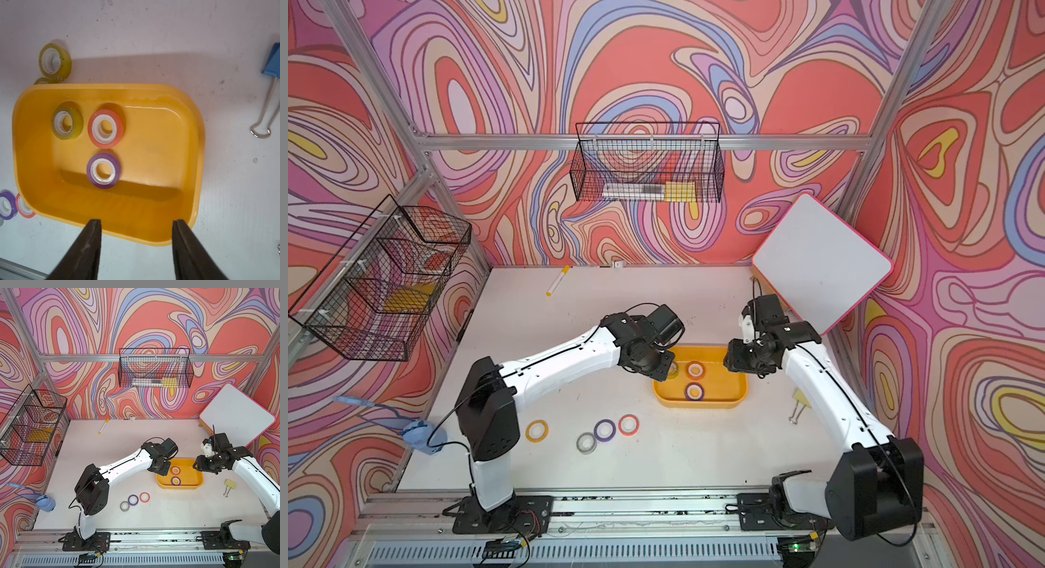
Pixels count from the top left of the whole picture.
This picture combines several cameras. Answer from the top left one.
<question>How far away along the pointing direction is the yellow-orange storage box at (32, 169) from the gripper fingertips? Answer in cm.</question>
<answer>Approx. 13.3 cm</answer>
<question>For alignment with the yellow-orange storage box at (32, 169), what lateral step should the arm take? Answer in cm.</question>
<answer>Left: 16.9 cm</answer>
